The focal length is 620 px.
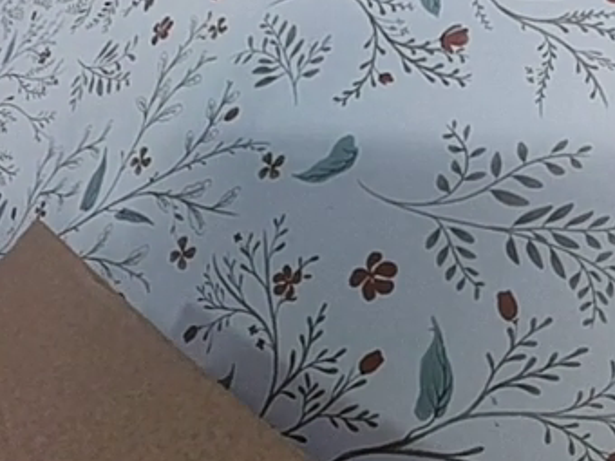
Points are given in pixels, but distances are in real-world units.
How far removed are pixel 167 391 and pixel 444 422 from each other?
0.109 meters

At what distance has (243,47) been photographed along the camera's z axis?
0.280m

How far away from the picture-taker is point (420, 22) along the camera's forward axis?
0.752 feet

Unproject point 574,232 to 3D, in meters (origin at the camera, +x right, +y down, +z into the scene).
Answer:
(0.081, 0.000, 0.176)

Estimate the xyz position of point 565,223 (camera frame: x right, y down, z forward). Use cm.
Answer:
(7.9, -0.2, 17.8)

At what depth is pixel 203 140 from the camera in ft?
0.906

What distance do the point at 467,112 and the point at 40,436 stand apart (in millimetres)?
168

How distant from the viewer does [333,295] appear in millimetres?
216

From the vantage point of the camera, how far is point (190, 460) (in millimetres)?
88

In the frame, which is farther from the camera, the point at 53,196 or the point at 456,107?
the point at 53,196

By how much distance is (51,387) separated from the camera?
0.375ft

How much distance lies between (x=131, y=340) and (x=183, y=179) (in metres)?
0.167

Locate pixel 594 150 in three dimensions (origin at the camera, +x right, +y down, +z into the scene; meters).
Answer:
(0.090, -0.026, 0.179)

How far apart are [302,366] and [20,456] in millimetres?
125

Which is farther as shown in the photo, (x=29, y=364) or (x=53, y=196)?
(x=53, y=196)

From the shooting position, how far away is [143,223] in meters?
0.283

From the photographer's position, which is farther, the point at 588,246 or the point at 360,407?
the point at 360,407

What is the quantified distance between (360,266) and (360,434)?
0.058 metres

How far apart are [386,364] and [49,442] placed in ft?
0.397

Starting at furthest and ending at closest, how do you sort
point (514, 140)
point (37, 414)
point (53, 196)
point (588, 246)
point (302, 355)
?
point (53, 196), point (302, 355), point (514, 140), point (588, 246), point (37, 414)

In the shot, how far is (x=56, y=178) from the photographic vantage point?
338 millimetres

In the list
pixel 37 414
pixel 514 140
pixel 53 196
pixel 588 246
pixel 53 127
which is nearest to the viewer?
pixel 37 414

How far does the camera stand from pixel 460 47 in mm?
217
